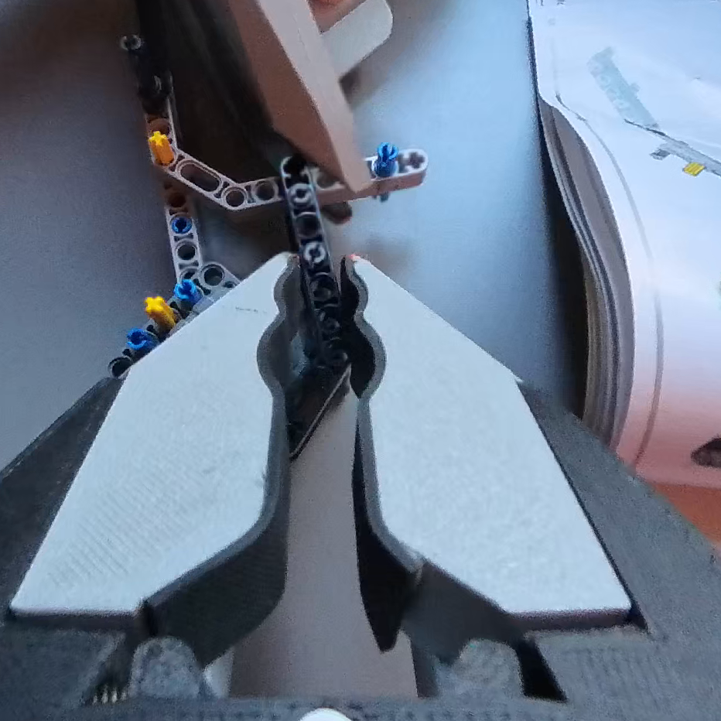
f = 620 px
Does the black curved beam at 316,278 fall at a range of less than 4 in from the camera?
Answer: no
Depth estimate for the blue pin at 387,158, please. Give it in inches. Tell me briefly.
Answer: Approximately 6.0 in.
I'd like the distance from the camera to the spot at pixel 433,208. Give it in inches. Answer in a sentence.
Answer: The camera is 7.5 in from the spot at pixel 433,208.
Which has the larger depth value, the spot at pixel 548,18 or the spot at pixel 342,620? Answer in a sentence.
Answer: The spot at pixel 548,18 is further.
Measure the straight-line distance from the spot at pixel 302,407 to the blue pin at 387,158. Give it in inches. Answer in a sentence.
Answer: That's roughly 2.6 in.
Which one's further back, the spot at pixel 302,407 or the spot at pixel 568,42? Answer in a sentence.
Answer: It's the spot at pixel 568,42.
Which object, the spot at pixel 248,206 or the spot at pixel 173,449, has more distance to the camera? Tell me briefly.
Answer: The spot at pixel 248,206.
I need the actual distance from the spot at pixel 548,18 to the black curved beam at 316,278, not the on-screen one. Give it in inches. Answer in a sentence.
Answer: I'd say 5.3 in.
